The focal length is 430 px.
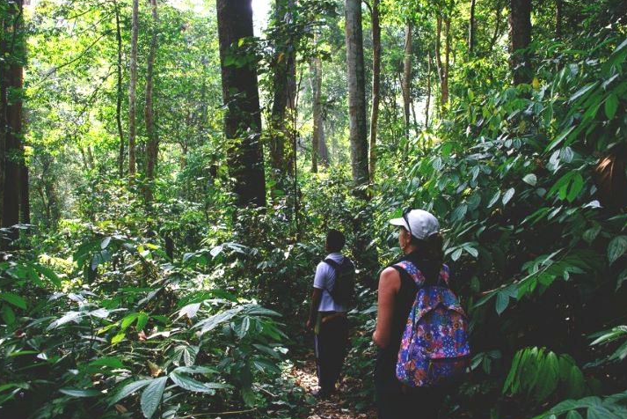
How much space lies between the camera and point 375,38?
1414 cm

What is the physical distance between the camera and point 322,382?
487 cm

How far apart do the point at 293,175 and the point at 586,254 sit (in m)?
5.60

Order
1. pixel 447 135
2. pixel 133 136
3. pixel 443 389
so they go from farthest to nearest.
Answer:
pixel 133 136 → pixel 447 135 → pixel 443 389

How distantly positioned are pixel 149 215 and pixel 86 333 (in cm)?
603

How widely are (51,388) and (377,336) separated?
1736 mm

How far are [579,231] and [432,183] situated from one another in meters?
0.97

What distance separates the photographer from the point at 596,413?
1230mm

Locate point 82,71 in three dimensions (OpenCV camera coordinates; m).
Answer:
(-8.50, -5.06, 15.67)

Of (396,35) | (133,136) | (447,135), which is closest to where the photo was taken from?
(447,135)

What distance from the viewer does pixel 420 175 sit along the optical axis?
373 cm

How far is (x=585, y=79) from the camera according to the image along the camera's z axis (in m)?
2.65

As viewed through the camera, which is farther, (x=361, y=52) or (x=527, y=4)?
(x=361, y=52)

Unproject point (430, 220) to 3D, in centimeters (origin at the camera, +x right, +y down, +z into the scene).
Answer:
(70, 7, 262)

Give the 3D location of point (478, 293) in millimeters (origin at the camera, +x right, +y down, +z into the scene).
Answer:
(1026, 522, 2715)

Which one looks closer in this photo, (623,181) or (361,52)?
(623,181)

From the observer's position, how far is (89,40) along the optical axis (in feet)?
51.4

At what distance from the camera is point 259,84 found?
6587mm

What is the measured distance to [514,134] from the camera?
3.26m

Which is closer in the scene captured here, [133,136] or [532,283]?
[532,283]

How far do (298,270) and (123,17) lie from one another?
44.8 feet

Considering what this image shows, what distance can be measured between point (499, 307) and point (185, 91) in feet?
70.2

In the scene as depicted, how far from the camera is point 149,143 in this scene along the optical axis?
670 inches
